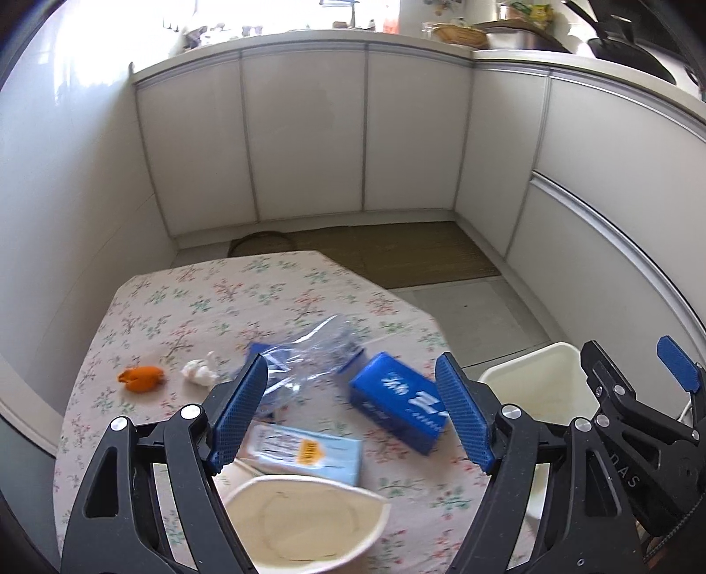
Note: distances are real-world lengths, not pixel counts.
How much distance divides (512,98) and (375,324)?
0.787m

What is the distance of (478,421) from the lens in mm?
66

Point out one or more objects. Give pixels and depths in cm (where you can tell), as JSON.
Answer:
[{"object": "bin", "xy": [530, 384], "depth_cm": 35.1}, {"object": "crumpled white tissue", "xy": [200, 370], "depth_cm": 28.2}, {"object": "paper bowl", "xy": [305, 521]}, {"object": "orange peel", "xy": [142, 378], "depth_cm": 26.6}, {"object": "clear plastic bag", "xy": [309, 353]}, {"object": "blue box", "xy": [397, 402], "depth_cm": 24.7}]

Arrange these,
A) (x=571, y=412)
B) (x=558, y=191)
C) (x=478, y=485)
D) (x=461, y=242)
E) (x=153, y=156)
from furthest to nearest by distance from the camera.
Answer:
1. (x=461, y=242)
2. (x=153, y=156)
3. (x=558, y=191)
4. (x=571, y=412)
5. (x=478, y=485)

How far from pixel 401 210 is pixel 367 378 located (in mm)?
903

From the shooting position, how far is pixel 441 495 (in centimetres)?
20.2

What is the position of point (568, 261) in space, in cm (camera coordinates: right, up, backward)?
(54.2, 7.0, -52.1)

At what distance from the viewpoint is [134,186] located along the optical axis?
2.073ft

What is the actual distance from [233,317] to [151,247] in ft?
2.292

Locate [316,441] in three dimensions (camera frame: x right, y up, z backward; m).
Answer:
(-0.034, -0.143, -0.227)

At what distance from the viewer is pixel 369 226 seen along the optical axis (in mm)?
1093

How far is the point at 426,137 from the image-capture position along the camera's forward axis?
853 mm

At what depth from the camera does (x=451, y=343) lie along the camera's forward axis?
2.185 feet

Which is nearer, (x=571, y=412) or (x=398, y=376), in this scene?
(x=398, y=376)

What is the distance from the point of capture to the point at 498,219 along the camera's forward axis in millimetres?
796

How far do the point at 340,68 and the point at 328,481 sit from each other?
964 millimetres

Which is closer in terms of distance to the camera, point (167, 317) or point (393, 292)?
point (167, 317)

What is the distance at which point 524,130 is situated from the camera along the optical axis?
1.849 feet
